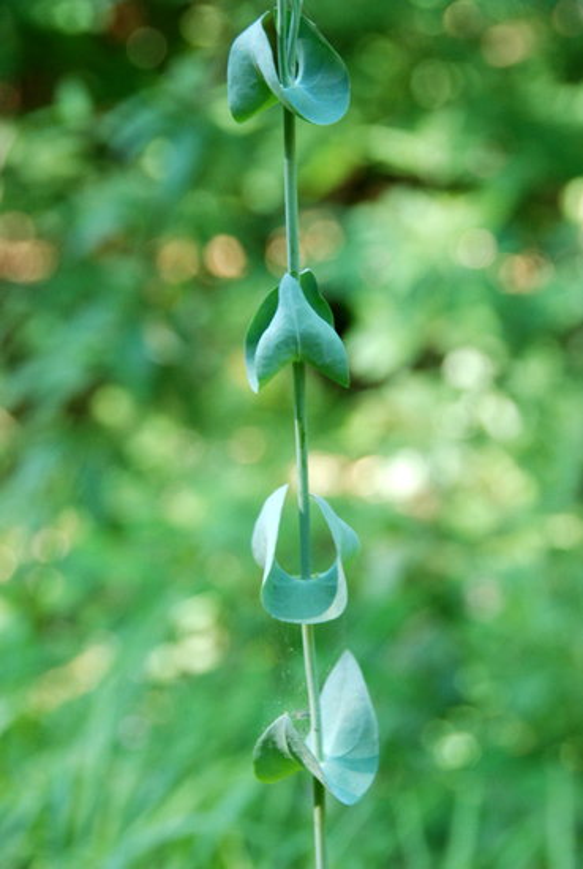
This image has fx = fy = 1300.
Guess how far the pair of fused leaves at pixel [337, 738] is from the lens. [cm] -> 30.3 cm
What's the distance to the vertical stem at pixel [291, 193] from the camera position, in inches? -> 10.1 in
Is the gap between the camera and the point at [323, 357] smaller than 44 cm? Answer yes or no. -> Yes
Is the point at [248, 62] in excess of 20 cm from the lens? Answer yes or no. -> Yes
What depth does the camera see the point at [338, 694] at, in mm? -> 306 mm
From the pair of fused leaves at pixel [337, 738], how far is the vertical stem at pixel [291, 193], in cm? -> 12.8 cm
